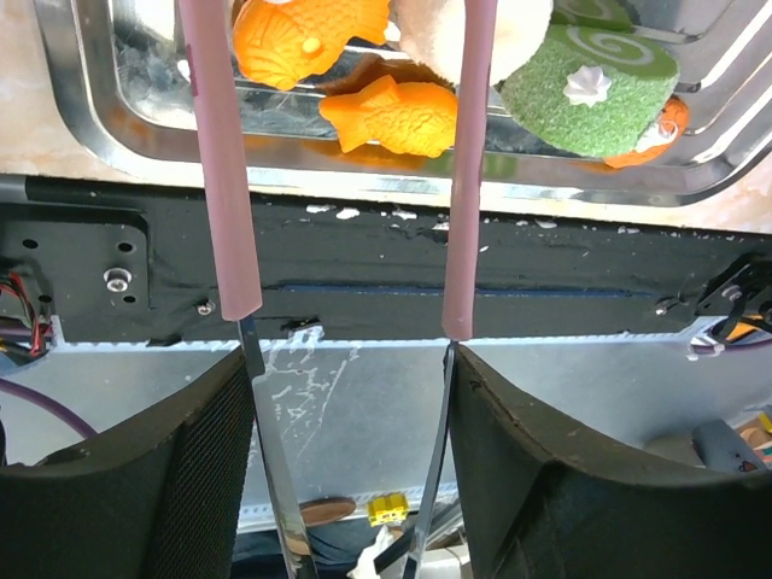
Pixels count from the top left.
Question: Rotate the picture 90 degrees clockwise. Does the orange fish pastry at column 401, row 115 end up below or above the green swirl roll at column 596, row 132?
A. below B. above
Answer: B.

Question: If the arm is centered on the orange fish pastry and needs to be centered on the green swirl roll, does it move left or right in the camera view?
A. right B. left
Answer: A.

